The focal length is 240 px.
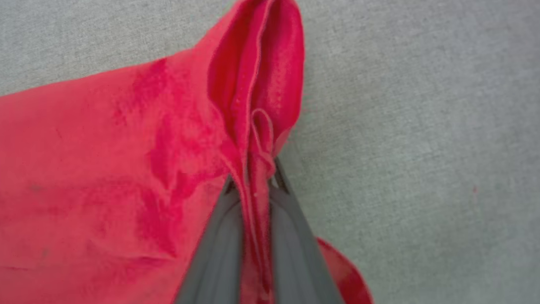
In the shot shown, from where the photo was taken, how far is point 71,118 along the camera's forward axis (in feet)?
0.43

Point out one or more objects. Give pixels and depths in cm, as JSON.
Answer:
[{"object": "garment", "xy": [85, 174], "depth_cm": 13.2}]

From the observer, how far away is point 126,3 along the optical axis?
5.57 inches

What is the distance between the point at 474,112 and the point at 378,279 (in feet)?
0.34

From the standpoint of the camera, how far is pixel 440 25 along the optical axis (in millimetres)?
137

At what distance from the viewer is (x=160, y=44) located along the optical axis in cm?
13.8

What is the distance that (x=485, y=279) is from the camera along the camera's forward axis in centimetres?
13.2

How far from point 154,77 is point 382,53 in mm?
129

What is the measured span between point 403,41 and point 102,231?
198mm

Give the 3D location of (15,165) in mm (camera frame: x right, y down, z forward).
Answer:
(-154, 8, 132)

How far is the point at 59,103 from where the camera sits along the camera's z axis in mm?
133

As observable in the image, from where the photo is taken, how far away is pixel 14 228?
0.436 feet

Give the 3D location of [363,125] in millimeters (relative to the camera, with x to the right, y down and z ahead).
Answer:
(50, -14, 134)

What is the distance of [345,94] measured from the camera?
0.13 metres

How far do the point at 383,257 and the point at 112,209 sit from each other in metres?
0.15
